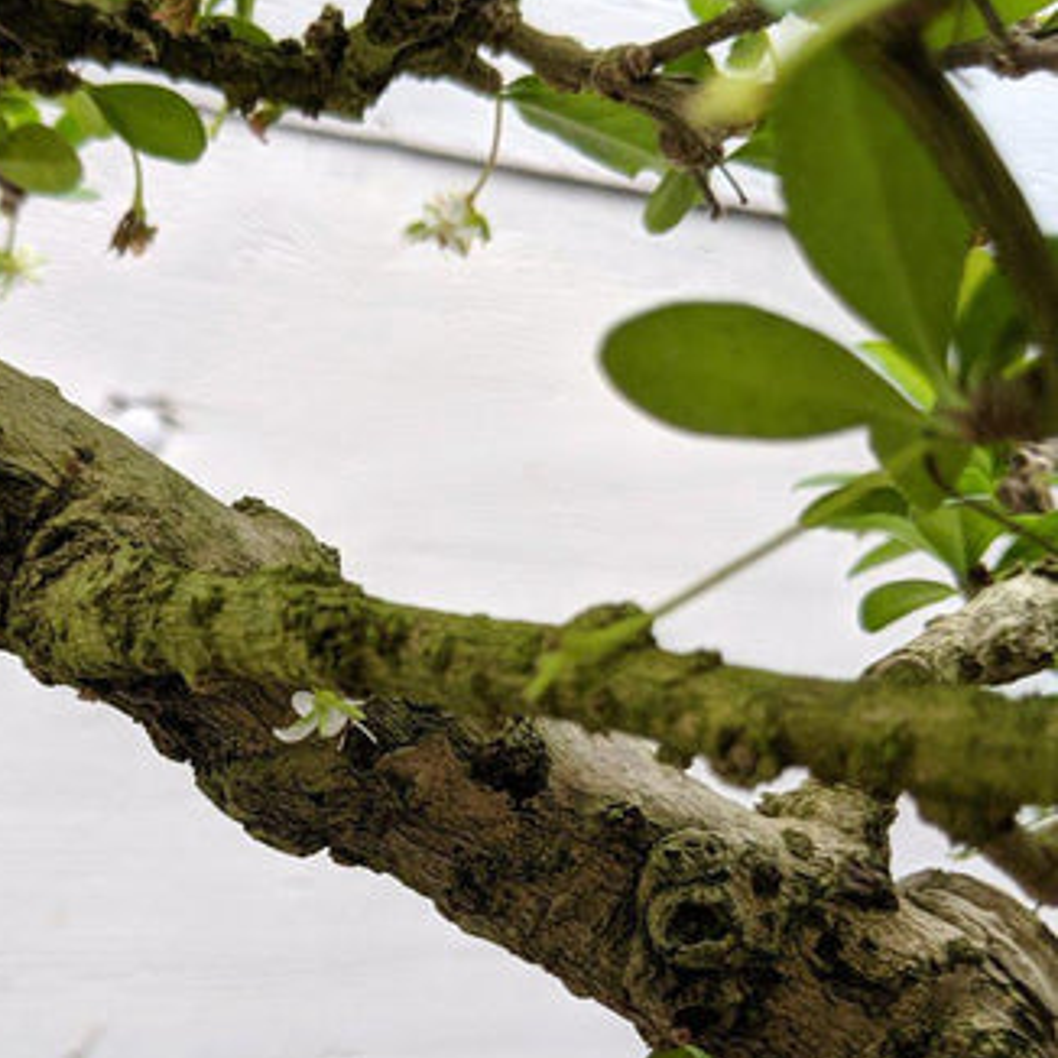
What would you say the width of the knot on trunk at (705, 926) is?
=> 0.017 meters
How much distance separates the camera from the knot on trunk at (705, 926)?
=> 0.343 meters
